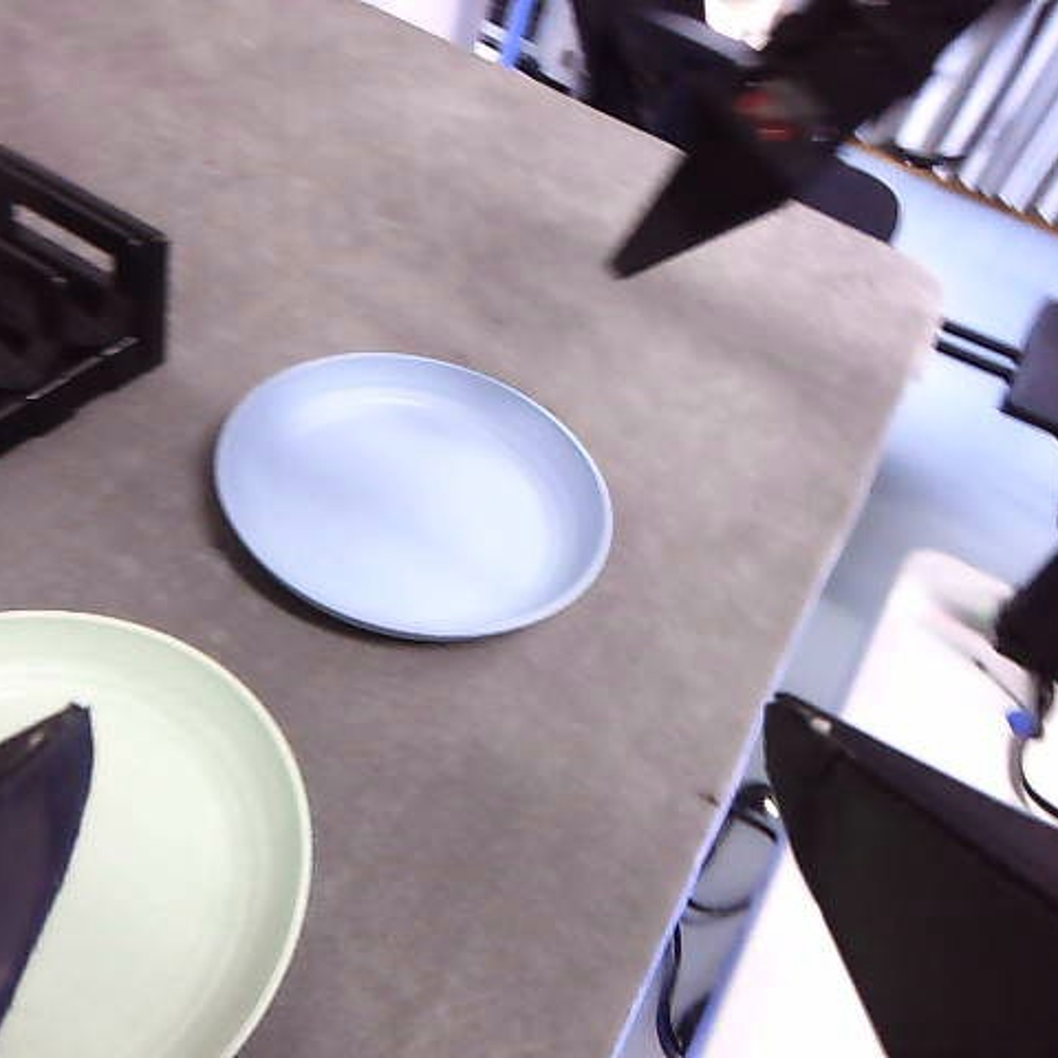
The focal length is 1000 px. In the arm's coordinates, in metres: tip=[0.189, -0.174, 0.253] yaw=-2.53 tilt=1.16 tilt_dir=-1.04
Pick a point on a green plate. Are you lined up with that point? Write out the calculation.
Green plate: at (173, 827)
Going straight down, the gripper lands: below the image
Error right in the image ~ -0.054 m
Error up in the image ~ 0.113 m
Image right, in the arm's axes = (cos(yaw), sin(yaw)) = (cos(-2.53), sin(-2.53)) = (-0.819, -0.574)
Image up, in the arm's axes = (-sin(yaw), cos(yaw)) = (0.574, -0.819)
Move = error right * image right + error up * image up = -0.054 * (-0.819, -0.574) + 0.113 * (0.574, -0.819) = (0.109, -0.062) m
New position = tip + move = (0.189, -0.174) + (0.109, -0.062) = (0.298, -0.236) m
Length of the move = sqrt(0.109**2 + (-0.062)**2) = 0.125 m
Lined up (within 0.02 m)? 0.125 >= 0.02, so no
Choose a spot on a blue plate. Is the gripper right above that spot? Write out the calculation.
Blue plate: at (415, 492)
Going straight down, the gripper lands: below the image
Error right in the image ~ 0.035 m
Error up in the image ~ 0.313 m
Image right, in the arm's axes = (cos(yaw), sin(yaw)) = (cos(-2.53), sin(-2.53)) = (-0.819, -0.574)
Image up, in the arm's axes = (-sin(yaw), cos(yaw)) = (0.574, -0.819)
Move = error right * image right + error up * image up = 0.035 * (-0.819, -0.574) + 0.313 * (0.574, -0.819) = (0.151, -0.276) m
New position = tip + move = (0.189, -0.174) + (0.151, -0.276) = (0.340, -0.450) m
Length of the move = sqrt(0.151**2 + (-0.276)**2) = 0.315 m
Lined up (within 0.02 m)? 0.315 >= 0.02, so no
